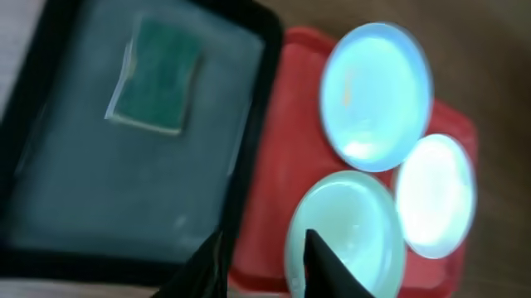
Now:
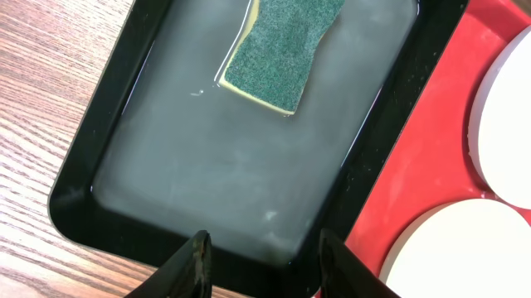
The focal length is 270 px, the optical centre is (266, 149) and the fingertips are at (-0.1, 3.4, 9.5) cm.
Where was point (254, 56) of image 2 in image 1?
[136, 93]
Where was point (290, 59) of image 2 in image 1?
[167, 92]
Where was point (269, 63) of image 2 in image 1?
[150, 97]
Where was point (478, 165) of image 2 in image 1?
[332, 138]
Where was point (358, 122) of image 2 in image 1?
[235, 133]
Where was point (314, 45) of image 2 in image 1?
[184, 80]
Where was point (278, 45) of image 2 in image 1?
[155, 83]
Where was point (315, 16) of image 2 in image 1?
[179, 60]
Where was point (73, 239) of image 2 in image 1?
out of view
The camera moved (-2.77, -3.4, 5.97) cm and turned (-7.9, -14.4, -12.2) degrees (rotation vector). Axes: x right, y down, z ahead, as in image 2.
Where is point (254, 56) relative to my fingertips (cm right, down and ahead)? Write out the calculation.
Same point in image 1: (136, 93)
Lens distortion: small
With the camera's turn undone = (136, 93) rotated by (7.9, 14.4, 12.2) degrees = (226, 40)
Parallax in x = 226 - 254 = -28 px
Pixels from centre = 226 - 266 = -40 px
Depth = (focal length * move right - pixels from centre * move ahead) / parallax = (270 * (-2.77) - (-40) * 5.97) / (-28) = (-747.9 - (-238.8)) / (-28) = -509.1 / (-28) = 18.2 cm
Right of the camera = (x - centre x) * depth / focal length = (254 - 266) * 18.2 / 270 = -0.8 cm
Down from the camera = (y - centre y) * depth / focal length = (56 - 149) * 18.2 / 270 = -6.3 cm
From the fingertips = (right, down, depth) - fingertips = (-0.8, -6.3, 18.2) - (-0.1, 3.4, 9.5) = (-0.7, -9.7, 8.7) cm
Between the fingers? no
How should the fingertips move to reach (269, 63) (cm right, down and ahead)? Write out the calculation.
Same point in image 1: (150, 97)
Lens distortion: small
With the camera's turn undone = (150, 97) rotated by (7.9, 14.4, 12.2) degrees = (237, 46)
Parallax in x = 237 - 269 = -32 px
Pixels from centre = 237 - 266 = -29 px
Depth = (focal length * move right - pixels from centre * move ahead) / parallax = (270 * (-2.77) - (-29) * 5.97) / (-32) = (-747.9 - (-173.13)) / (-32) = -574.77 / (-32) = 18.0 cm
Right of the camera = (x - centre x) * depth / focal length = (269 - 266) * 18.0 / 270 = 0.2 cm
Down from the camera = (y - centre y) * depth / focal length = (63 - 149) * 18.0 / 270 = -5.7 cm
From the fingertips = (right, down, depth) - fingertips = (0.2, -5.7, 18.0) - (-0.1, 3.4, 9.5) = (0.3, -9.1, 8.5) cm
Between the fingers? no
